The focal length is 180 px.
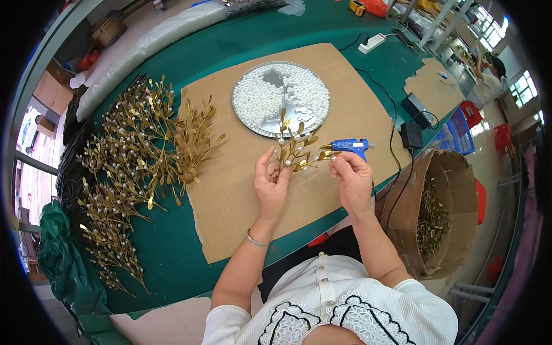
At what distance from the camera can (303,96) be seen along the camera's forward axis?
0.445 metres

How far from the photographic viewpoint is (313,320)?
174 millimetres

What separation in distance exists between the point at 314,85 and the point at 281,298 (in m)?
0.514

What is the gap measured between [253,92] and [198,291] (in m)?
0.547

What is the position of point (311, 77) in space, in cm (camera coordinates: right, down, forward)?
(10.3, -27.8, 46.3)

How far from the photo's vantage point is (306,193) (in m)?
0.404

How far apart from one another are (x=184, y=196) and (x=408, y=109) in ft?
2.486

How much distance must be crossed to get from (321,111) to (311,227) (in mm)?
296

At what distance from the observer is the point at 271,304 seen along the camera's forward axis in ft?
0.762

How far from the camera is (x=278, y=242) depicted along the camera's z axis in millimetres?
383

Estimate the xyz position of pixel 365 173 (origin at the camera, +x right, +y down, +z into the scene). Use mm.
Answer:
(154, 2, 279)

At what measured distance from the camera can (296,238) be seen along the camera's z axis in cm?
38.9

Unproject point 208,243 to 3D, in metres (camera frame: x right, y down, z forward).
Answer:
(-0.159, 0.168, 0.377)

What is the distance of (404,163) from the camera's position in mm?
421

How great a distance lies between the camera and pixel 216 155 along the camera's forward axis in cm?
41.9

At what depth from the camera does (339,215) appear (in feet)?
1.346

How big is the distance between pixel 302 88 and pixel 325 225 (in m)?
0.364

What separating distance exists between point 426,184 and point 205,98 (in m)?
1.090
